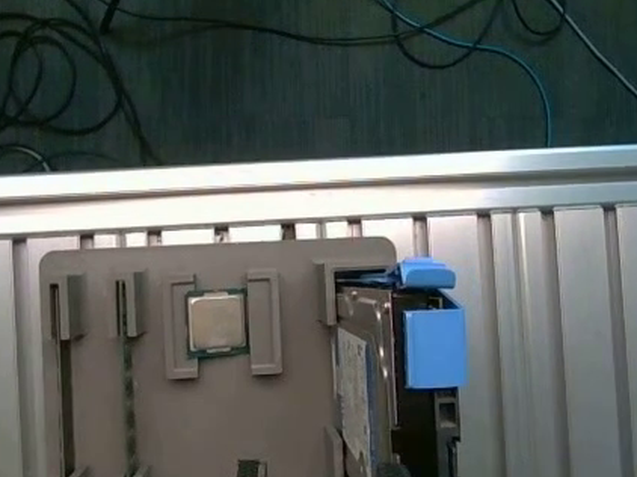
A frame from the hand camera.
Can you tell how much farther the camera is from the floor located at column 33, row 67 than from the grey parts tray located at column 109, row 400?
Approximately 33.4 inches
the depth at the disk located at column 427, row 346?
Approximately 7.9 inches
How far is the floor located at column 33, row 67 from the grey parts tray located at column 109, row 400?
Approximately 41.7 inches
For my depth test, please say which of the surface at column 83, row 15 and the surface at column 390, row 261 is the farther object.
The surface at column 83, row 15
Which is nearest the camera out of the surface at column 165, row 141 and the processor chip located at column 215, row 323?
The processor chip located at column 215, row 323
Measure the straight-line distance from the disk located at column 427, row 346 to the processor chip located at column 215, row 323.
Approximately 6.5 inches
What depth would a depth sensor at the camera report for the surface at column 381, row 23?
Approximately 49.2 inches
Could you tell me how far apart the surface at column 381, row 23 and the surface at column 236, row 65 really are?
Approximately 12.3 inches
